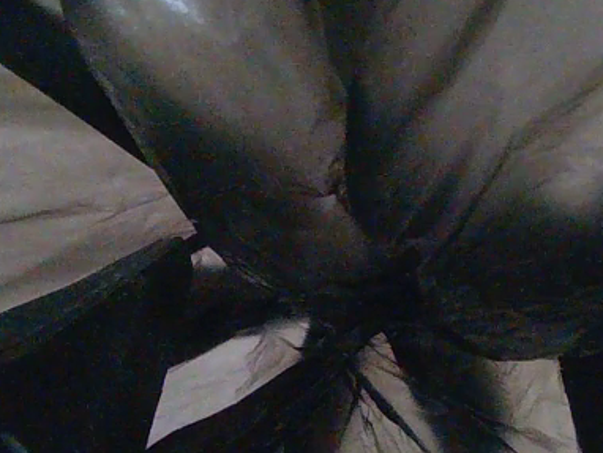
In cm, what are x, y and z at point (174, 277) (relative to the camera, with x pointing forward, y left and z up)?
(14.2, 2.8, -1.1)

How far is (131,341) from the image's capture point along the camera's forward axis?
12.0cm

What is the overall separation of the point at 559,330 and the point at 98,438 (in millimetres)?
76

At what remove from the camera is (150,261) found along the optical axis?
12.8cm

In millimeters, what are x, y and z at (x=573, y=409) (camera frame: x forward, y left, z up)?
(125, -56, -38)

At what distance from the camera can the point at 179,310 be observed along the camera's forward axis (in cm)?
14.7

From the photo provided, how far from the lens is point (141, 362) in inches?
4.93

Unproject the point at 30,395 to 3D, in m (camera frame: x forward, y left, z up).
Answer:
(0.087, 0.035, -0.022)

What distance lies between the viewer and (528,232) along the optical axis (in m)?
0.079

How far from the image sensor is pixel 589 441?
116mm

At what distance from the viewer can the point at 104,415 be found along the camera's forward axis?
110 mm

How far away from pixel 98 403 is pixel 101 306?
0.016 metres

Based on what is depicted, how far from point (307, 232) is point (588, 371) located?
0.204 feet

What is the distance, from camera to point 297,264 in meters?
0.106

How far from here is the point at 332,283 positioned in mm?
107
